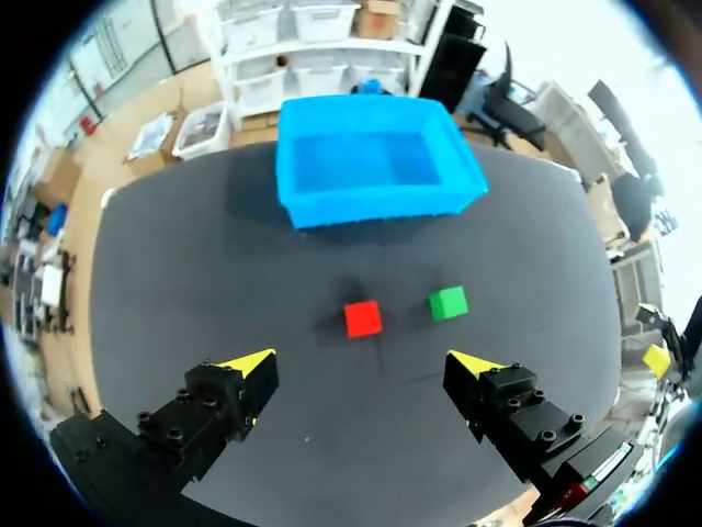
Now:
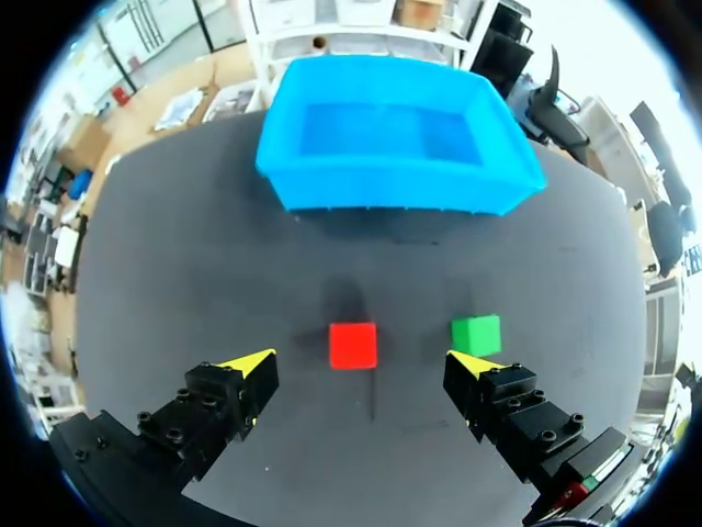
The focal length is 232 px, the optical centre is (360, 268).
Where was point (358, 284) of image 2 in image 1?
[357, 278]
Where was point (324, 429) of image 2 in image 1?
[348, 393]
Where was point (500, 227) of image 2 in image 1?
[460, 222]
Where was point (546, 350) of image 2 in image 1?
[510, 312]
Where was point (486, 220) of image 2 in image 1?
[446, 218]
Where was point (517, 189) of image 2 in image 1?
[465, 194]
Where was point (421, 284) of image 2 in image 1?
[403, 272]
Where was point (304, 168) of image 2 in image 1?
[316, 199]
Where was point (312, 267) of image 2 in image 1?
[322, 270]
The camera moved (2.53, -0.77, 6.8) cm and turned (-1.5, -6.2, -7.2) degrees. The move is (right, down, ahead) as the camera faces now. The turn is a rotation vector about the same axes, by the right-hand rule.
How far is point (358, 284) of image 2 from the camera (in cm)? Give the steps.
Match in image 1: (357, 278)
Lens distortion: small
With the camera's turn undone = (357, 278) rotated by (1.5, 6.2, 7.2) degrees = (381, 273)
Parallax in x = 381 - 358 = 23 px
Pixels from centre = 381 - 360 = 21 px
Depth = (focal length * move right - pixels from centre * move ahead) / parallax = (232 * 2.53 - 21 * 6.8) / 23 = (586.96 - 142.8) / 23 = 444.16 / 23 = 19.3 cm
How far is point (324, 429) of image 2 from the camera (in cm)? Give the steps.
Match in image 1: (348, 393)
Lens distortion: too large to triangulate
Estimated depth: about 15.5 cm
